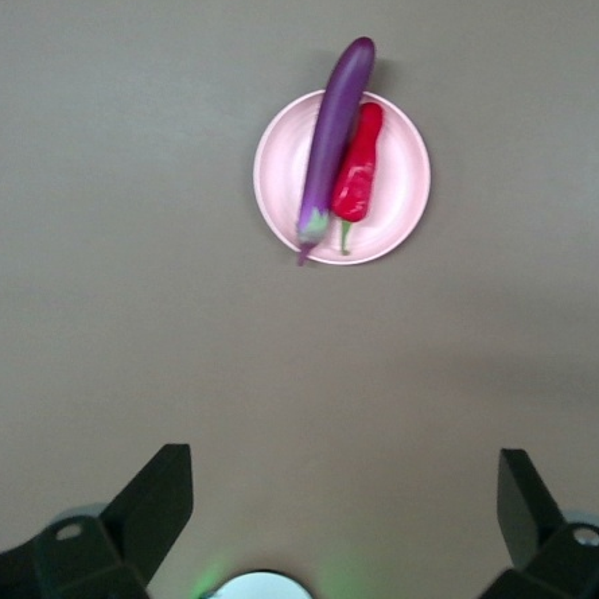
Q: What is the depth gap between the gripper fingertips and the red chili pepper at (351, 195), along the approach direction only?
A. 41.4 cm B. 66.6 cm C. 171.8 cm D. 106.9 cm
A: A.
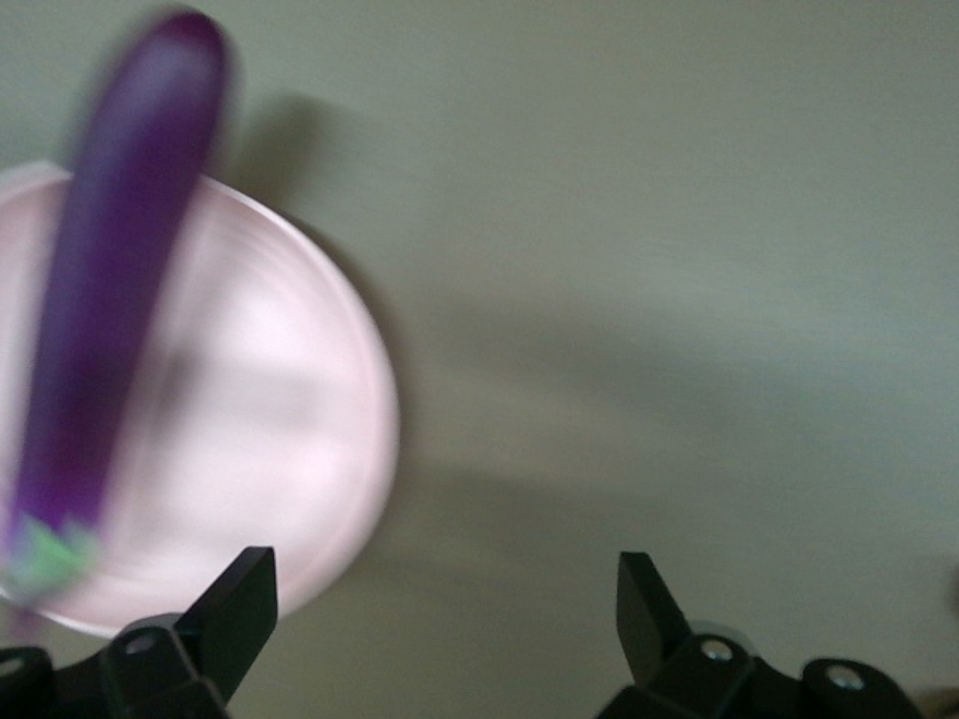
Q: What is the depth gap between the gripper fingertips and the purple eggplant at (144, 150), along the approach direction only?
A. 1.7 cm B. 2.7 cm
A: B.
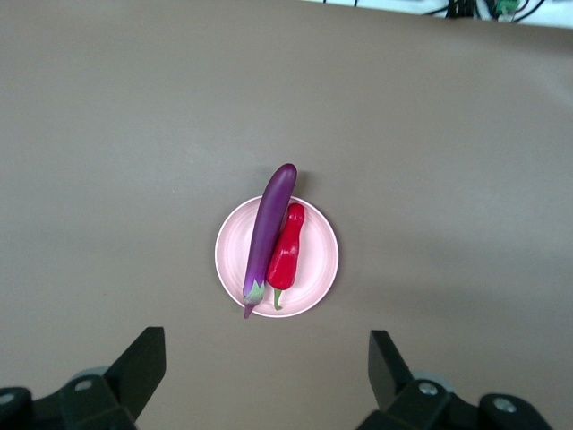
Q: What is the depth gap between the gripper fingertips and the pink plate at (317, 268), along the approach direction only?
A. 12.8 cm B. 22.6 cm C. 39.8 cm D. 7.2 cm
A: C.
